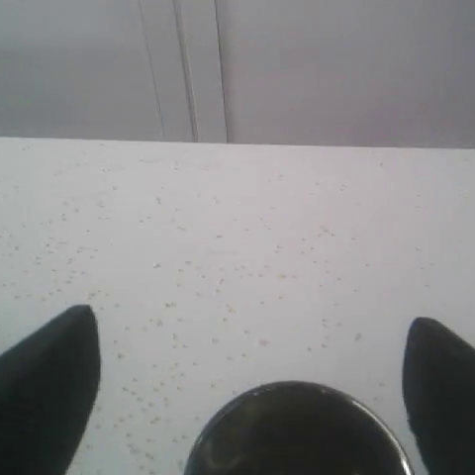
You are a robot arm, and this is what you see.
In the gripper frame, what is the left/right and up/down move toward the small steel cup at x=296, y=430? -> Right 0.016 m, down 0.061 m.
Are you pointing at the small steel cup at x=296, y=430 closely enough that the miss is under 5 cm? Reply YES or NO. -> NO.
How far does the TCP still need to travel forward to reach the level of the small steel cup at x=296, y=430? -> 0.036 m.
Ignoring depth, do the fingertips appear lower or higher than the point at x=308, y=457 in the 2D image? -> Higher.
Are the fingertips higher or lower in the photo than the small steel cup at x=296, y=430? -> Higher.
